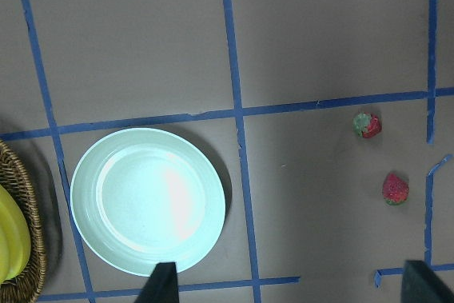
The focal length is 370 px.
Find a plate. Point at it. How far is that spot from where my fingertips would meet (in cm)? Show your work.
Where the fingertips would meet: at (289, 271), depth ~ 15.9 cm
Plate: at (148, 201), depth ~ 49.1 cm
Ahead = object depth - fingertip depth = 49.1 - 15.9 = 33.2 cm
Right of the fingertips ~ -16.1 cm
Down from the fingertips ~ -1.1 cm
Distance = sqrt(ahead**2 + right**2 + down**2) = sqrt(33.2**2 + (-16.1)**2 + (-1.1)**2) = 36.9 cm
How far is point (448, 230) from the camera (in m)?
0.502
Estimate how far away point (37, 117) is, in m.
0.474
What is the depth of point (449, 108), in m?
0.463
